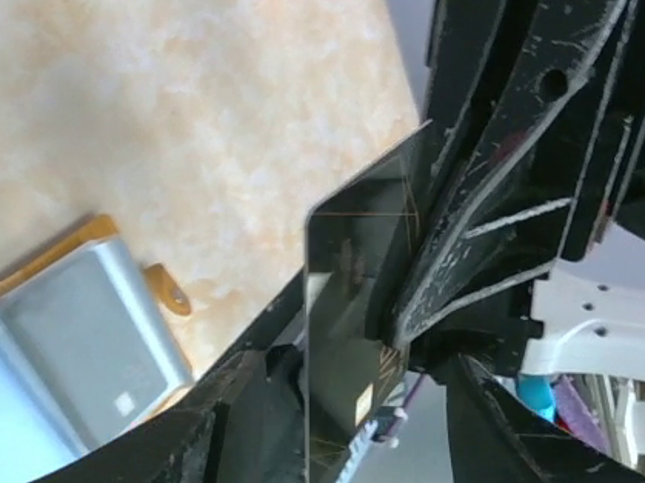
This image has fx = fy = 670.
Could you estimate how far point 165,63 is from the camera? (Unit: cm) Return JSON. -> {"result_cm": 40.4}
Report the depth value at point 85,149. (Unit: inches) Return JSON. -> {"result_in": 13.7}
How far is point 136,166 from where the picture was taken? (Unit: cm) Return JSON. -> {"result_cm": 37.7}
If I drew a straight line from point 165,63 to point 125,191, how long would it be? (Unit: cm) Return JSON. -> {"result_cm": 8.7}
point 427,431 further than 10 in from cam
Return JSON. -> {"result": true}
